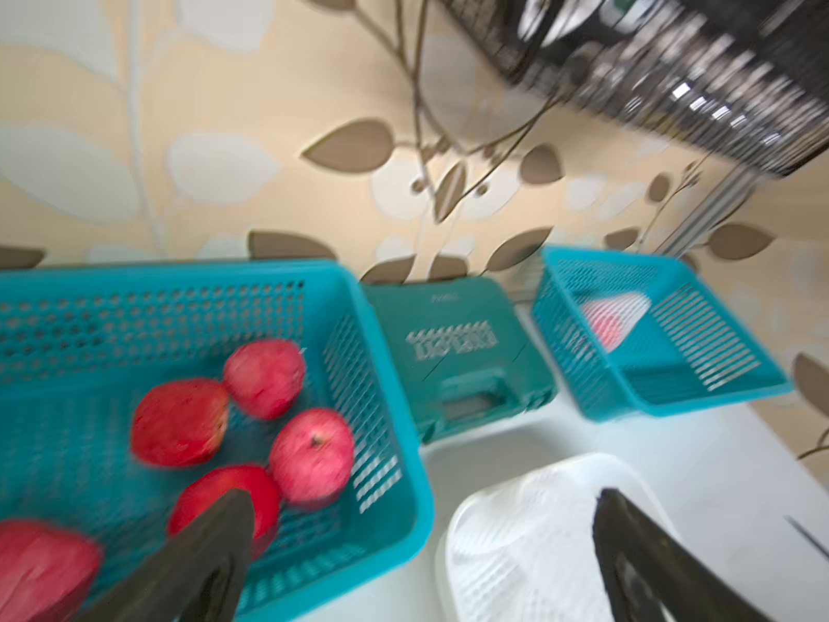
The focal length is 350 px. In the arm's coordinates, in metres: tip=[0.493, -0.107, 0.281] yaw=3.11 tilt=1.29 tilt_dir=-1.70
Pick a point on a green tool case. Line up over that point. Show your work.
Green tool case: pixel (475, 374)
Spot straight below the gripper: (337, 604)
Error right in the picture: about 0.127 m
Error up in the picture: about 0.205 m
Picture right, in the arm's axes = (cos(yaw), sin(yaw)) = (cos(3.11), sin(3.11)) = (-1.000, 0.032)
Picture up, in the arm's axes = (-sin(yaw), cos(yaw)) = (-0.032, -1.000)
Move = error right * picture right + error up * picture up = 0.127 * (-1.000, 0.032) + 0.205 * (-0.032, -1.000) = (-0.134, -0.201) m
Target = tip + move = (0.493, -0.107) + (-0.134, -0.201) = (0.359, -0.308) m
Length of the move = sqrt((-0.134)^2 + (-0.201)^2) = 0.242 m
Lined up before moving (within 0.02 m)? 0.242 >= 0.02, so no
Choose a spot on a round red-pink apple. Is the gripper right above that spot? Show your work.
Round red-pink apple: pixel (313, 446)
Spot straight below the gripper: (337, 604)
Error right in the picture: about -0.033 m
Error up in the picture: about 0.096 m
Picture right, in the arm's axes = (cos(yaw), sin(yaw)) = (cos(3.11), sin(3.11)) = (-1.000, 0.032)
Picture up, in the arm's axes = (-sin(yaw), cos(yaw)) = (-0.032, -1.000)
Move = error right * picture right + error up * picture up = -0.033 * (-1.000, 0.032) + 0.096 * (-0.032, -1.000) = (0.030, -0.097) m
Target = tip + move = (0.493, -0.107) + (0.030, -0.097) = (0.523, -0.204) m
Length of the move = sqrt(0.030^2 + (-0.097)^2) = 0.102 m
Lined up (within 0.02 m)? 0.102 >= 0.02, so no
